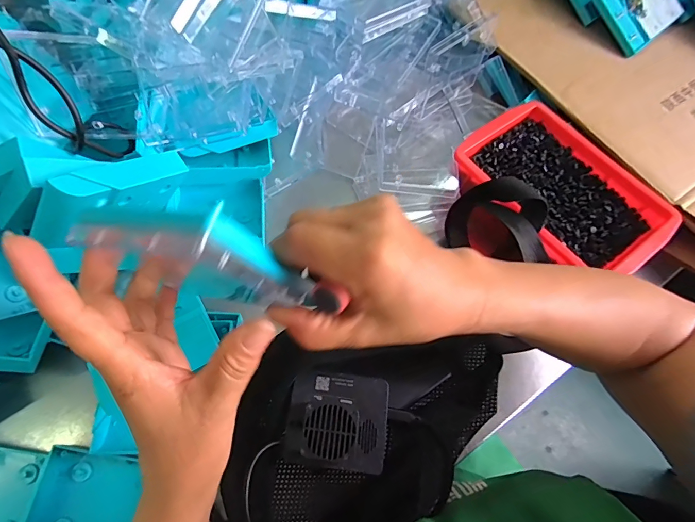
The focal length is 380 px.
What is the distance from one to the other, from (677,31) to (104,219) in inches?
28.17

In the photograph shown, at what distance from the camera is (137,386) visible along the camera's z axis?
170 millimetres

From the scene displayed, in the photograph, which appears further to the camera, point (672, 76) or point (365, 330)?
point (672, 76)

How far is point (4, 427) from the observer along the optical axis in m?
0.304

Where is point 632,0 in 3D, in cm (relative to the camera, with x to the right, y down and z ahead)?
(34.1, -31.2, 52.1)

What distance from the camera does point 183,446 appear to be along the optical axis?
177 mm

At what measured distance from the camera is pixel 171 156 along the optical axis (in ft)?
1.124

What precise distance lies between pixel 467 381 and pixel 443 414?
0.040 meters

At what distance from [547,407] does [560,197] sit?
35.56 inches

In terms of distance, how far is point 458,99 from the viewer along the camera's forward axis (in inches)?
20.54

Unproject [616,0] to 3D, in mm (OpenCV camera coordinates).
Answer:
(314, -305, 507)

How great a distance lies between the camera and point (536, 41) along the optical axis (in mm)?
515

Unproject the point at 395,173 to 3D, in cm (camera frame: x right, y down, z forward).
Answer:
(5.1, -9.6, 44.0)

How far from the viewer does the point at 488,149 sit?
45.4cm

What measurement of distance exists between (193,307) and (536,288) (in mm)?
248

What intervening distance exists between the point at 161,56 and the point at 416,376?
0.415 meters

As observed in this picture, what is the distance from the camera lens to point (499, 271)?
24.6 centimetres

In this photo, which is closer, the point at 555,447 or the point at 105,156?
the point at 105,156

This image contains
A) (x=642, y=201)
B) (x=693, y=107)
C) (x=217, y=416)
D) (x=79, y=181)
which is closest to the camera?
(x=217, y=416)

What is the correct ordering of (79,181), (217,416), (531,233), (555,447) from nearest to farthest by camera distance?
(217,416)
(79,181)
(531,233)
(555,447)

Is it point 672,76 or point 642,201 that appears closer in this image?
point 642,201

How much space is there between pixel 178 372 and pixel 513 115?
18.05 inches

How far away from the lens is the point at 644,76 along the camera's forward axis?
0.504 metres
